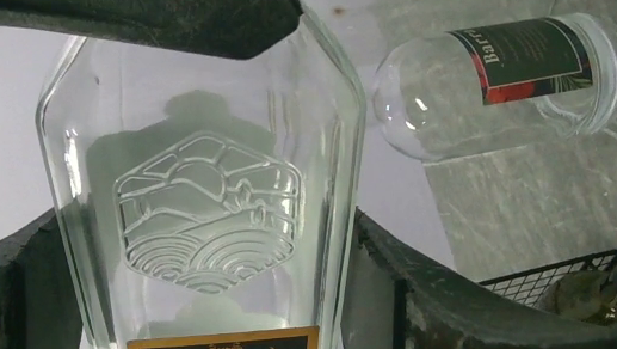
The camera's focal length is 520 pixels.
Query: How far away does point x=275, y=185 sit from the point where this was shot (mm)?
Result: About 100 mm.
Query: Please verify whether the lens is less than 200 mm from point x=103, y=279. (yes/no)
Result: Yes.
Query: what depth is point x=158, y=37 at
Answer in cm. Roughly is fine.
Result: About 8 cm.
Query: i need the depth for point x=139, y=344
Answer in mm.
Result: About 108 mm.
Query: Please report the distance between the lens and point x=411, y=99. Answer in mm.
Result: About 369 mm.
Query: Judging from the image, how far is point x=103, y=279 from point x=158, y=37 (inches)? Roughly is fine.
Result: About 2 in.
